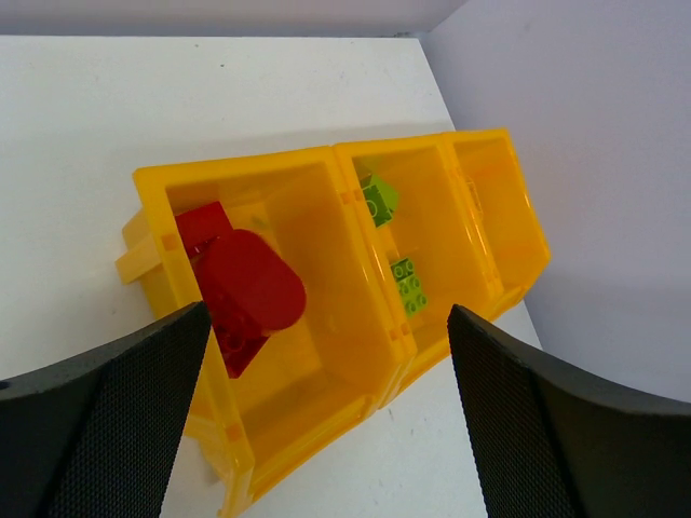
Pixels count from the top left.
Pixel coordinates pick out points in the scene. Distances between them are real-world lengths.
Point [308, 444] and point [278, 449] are 1.9 cm apart.
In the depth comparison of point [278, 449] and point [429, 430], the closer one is point [278, 449].
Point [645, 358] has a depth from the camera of 48.2 cm.
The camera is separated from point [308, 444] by 24.5 cm.
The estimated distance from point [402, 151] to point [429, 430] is 24.0 cm.
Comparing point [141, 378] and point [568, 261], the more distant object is point [568, 261].
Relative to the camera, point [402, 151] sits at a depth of 30.9 cm.
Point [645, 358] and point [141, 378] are 55.6 cm apart.
